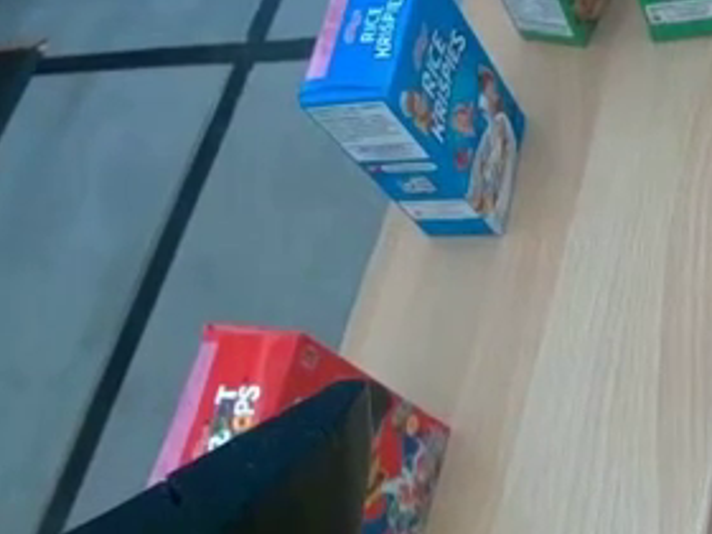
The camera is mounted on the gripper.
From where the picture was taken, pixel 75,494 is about 192.1 cm away.
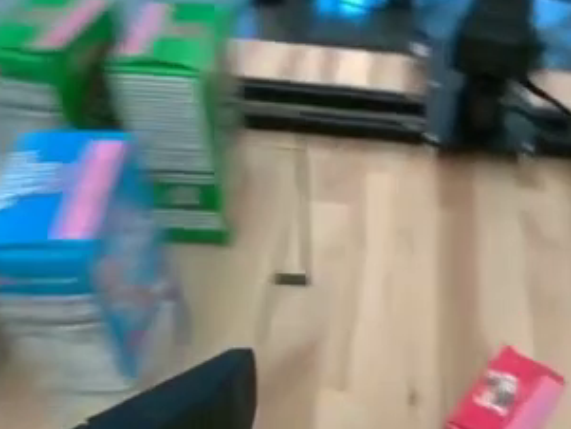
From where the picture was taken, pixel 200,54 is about 31.2 cm away.
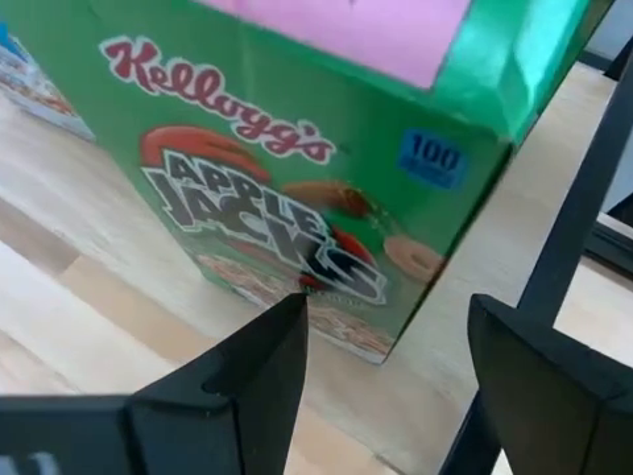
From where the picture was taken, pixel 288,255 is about 9.3 cm away.
